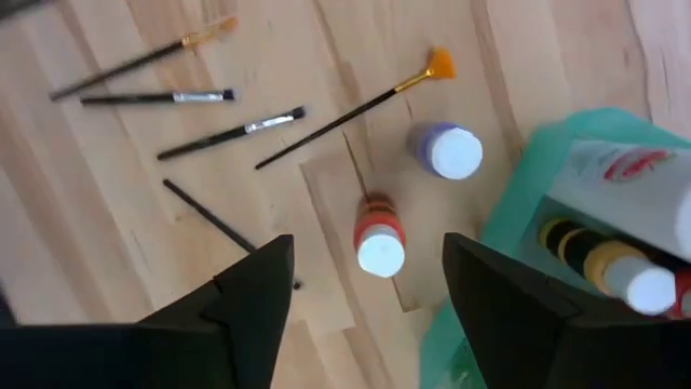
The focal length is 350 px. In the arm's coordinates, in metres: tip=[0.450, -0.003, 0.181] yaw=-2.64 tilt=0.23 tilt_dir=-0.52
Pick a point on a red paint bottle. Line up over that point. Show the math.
Red paint bottle: at (379, 238)
Going straight down, the gripper lands at: (384, 178)
Gap right in the image: about -0.001 m
Gap up in the image: about -0.022 m
Image right, in the arm's axes = (cos(yaw), sin(yaw)) = (cos(-2.64), sin(-2.64)) = (-0.877, -0.481)
Image up, in the arm's axes = (-sin(yaw), cos(yaw)) = (0.481, -0.877)
Move = gap right * image right + gap up * image up = -0.001 * (-0.877, -0.481) + (-0.022) * (0.481, -0.877) = (-0.010, 0.020) m
Goal = tip + move = (0.450, -0.003) + (-0.010, 0.020) = (0.440, 0.017) m
Distance to move = sqrt((-0.010)^2 + 0.020^2) = 0.022 m
Lined up to begin with (within 0.02 m)? 0.022 >= 0.02, so no
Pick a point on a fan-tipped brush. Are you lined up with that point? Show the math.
Fan-tipped brush: at (356, 110)
Going straight down, the gripper lands at: (384, 178)
Gap right in the image: about -0.023 m
Gap up in the image: about 0.054 m
Image right, in the arm's axes = (cos(yaw), sin(yaw)) = (cos(-2.64), sin(-2.64)) = (-0.877, -0.481)
Image up, in the arm's axes = (-sin(yaw), cos(yaw)) = (0.481, -0.877)
Move = gap right * image right + gap up * image up = -0.023 * (-0.877, -0.481) + 0.054 * (0.481, -0.877) = (0.046, -0.036) m
Goal = tip + move = (0.450, -0.003) + (0.046, -0.036) = (0.496, -0.039) m
Distance to move = sqrt(0.046^2 + (-0.036)^2) = 0.058 m
Lined up (within 0.02 m)? 0.058 >= 0.02, so no
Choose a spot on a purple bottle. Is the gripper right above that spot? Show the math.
Purple bottle: at (447, 150)
Going straight down, the gripper lands at: (384, 178)
Gap right in the image: about 0.033 m
Gap up in the image: about 0.027 m
Image right, in the arm's axes = (cos(yaw), sin(yaw)) = (cos(-2.64), sin(-2.64)) = (-0.877, -0.481)
Image up, in the arm's axes = (-sin(yaw), cos(yaw)) = (0.481, -0.877)
Move = gap right * image right + gap up * image up = 0.033 * (-0.877, -0.481) + 0.027 * (0.481, -0.877) = (-0.016, -0.040) m
Goal = tip + move = (0.450, -0.003) + (-0.016, -0.040) = (0.434, -0.043) m
Distance to move = sqrt((-0.016)^2 + (-0.040)^2) = 0.043 m
Lined up (within 0.02 m)? 0.043 >= 0.02, so no
